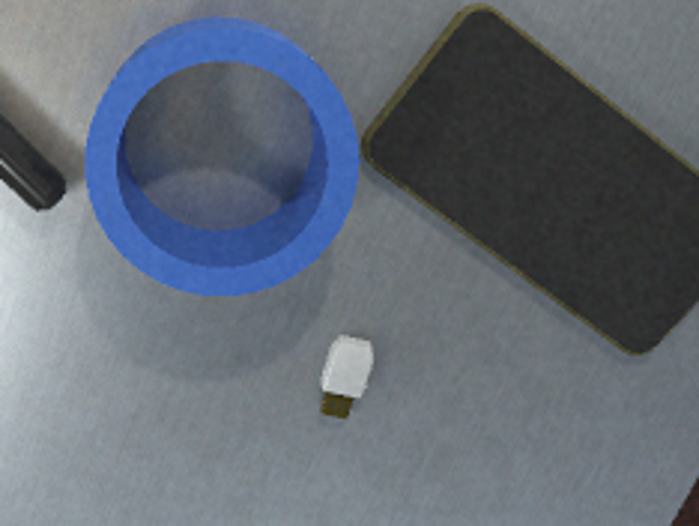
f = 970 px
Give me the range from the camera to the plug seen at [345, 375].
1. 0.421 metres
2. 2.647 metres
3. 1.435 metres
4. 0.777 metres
1.
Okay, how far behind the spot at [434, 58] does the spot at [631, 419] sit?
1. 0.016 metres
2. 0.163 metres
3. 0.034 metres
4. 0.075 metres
4.
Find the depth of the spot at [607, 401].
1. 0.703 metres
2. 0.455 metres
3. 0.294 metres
2.
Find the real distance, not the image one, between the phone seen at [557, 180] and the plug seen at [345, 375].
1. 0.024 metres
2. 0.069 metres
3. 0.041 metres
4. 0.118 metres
4.
